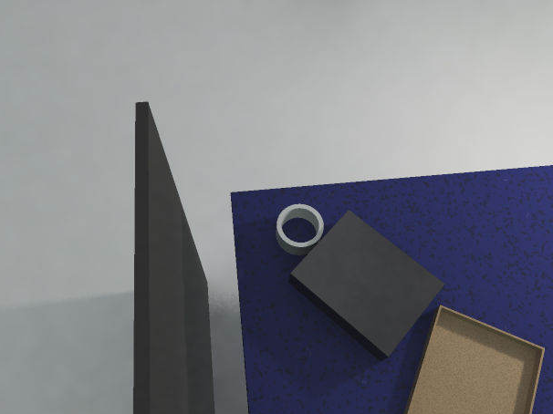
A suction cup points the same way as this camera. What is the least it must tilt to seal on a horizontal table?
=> roughly 25 degrees
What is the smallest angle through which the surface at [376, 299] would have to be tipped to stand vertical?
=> roughly 90 degrees
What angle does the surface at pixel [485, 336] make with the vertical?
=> roughly 90 degrees
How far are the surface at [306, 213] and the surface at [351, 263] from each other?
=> roughly 0.148 metres
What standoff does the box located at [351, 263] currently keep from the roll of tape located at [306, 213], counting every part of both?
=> roughly 0.006 metres
